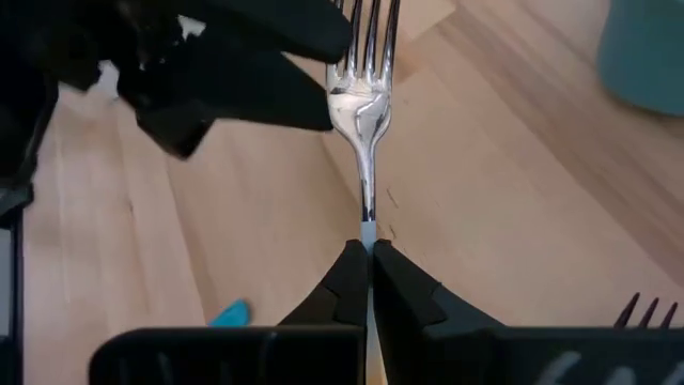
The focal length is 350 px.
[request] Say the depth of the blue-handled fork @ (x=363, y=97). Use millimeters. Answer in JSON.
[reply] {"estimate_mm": 105}
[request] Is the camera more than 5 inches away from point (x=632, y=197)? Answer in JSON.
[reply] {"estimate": true}
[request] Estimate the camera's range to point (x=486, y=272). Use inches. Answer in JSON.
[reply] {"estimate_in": 7.5}
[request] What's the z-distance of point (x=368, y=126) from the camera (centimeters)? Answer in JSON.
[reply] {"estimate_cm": 10.4}
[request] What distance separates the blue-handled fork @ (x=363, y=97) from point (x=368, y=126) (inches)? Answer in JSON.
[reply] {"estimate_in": 0.4}
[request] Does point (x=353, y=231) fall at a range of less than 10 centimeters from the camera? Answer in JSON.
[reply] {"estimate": false}
